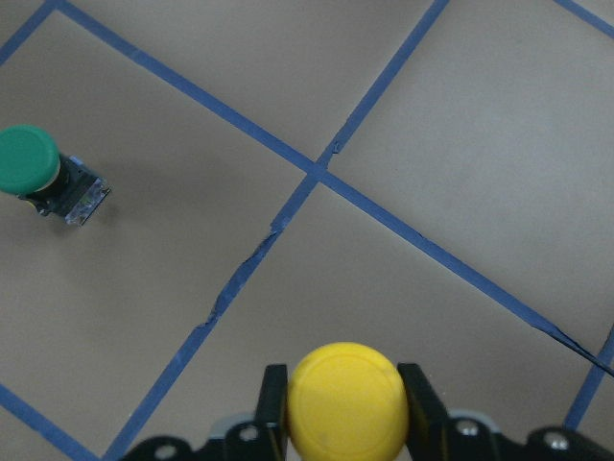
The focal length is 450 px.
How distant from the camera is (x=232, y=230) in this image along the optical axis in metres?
0.31

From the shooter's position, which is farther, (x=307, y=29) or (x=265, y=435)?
(x=307, y=29)

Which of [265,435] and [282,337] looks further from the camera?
[282,337]

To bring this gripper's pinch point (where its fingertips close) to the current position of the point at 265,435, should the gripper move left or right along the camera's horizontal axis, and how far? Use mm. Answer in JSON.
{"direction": "left", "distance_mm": 23}

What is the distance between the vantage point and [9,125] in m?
0.32

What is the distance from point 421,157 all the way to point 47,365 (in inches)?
11.44

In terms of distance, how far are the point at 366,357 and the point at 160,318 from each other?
19.3cm

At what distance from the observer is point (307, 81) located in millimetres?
334

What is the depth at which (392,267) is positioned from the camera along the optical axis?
0.31 m

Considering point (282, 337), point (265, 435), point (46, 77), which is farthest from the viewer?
point (46, 77)

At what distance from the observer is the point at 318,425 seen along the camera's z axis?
5.22 inches

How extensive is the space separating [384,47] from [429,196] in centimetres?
12.2

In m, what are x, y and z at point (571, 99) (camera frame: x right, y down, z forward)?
(0.203, -0.101, 0.343)

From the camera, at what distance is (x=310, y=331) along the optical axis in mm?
300

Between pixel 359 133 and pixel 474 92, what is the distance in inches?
3.77

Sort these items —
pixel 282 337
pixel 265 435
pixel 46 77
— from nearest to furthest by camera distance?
pixel 265 435, pixel 282 337, pixel 46 77

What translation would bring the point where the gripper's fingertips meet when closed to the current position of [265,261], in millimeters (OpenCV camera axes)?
(-42, -36, 147)

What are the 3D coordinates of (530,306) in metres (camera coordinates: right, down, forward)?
(0.154, 0.053, 0.311)

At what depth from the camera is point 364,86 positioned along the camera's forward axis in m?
0.34

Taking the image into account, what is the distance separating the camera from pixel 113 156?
1.034 ft

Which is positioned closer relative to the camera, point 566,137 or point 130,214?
point 130,214

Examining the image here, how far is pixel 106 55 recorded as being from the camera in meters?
0.33

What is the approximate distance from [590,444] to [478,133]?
0.27 meters

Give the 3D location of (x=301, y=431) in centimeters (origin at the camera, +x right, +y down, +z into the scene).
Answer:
(-0.2, 6.0, 13.3)

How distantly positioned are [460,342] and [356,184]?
13.0 centimetres

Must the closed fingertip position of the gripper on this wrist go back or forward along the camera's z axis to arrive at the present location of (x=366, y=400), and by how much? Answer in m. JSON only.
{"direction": "back", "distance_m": 0.024}

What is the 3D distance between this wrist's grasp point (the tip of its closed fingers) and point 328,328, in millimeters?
141
